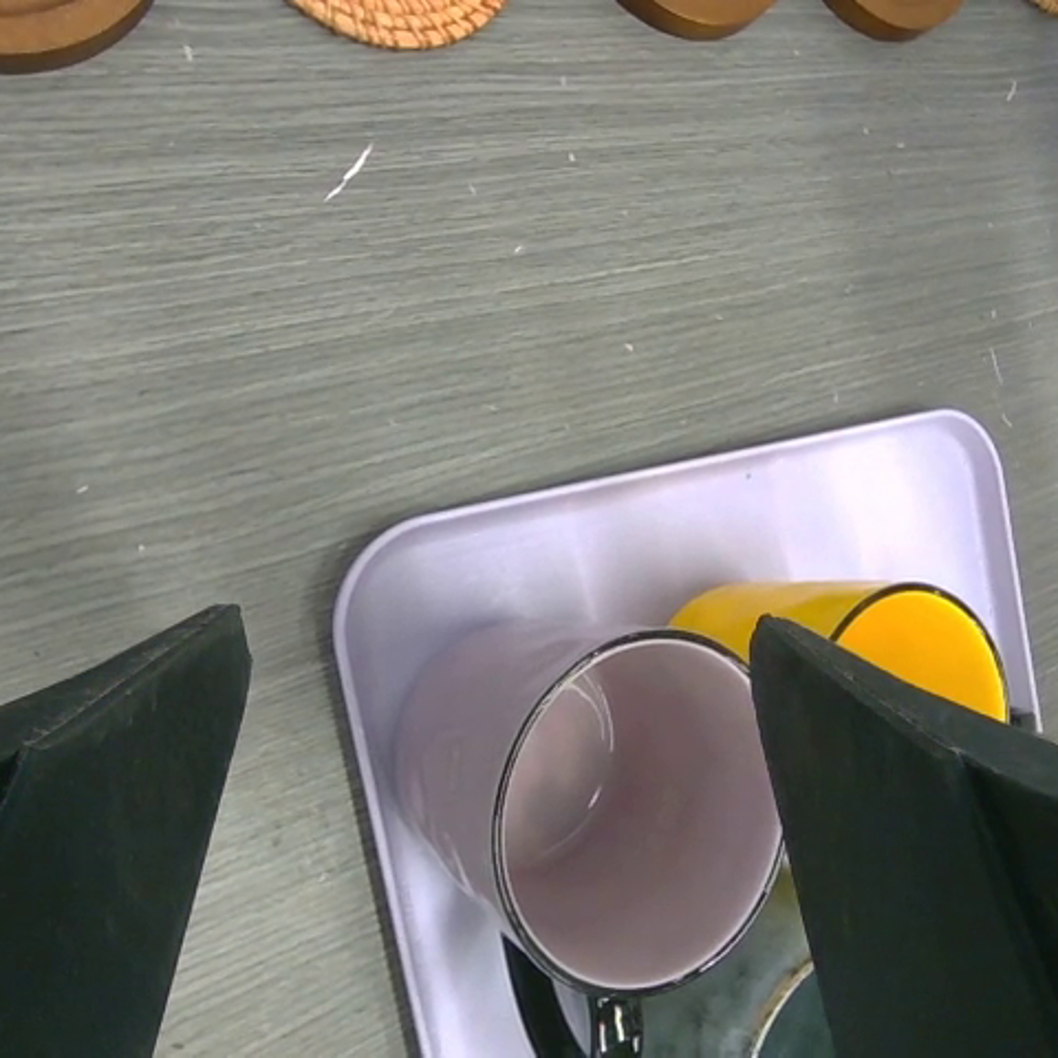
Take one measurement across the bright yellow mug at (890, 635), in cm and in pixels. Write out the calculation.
True size ≈ 9.4 cm
Endpoints: (707, 592), (999, 661)
Apparent size = √((999 - 707)² + (661 - 592)²) = 300 px
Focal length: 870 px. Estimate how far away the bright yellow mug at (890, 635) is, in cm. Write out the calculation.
Depth = focal length · true size / apparent size = 870 · 9.4 / 300 = 27.3 cm
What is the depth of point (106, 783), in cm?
9.7
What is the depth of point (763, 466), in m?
0.338
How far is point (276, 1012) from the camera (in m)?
0.256
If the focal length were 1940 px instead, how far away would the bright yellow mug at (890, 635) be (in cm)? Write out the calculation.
Depth = focal length · true size / apparent size = 1940 · 9.4 / 300 = 60.8 cm
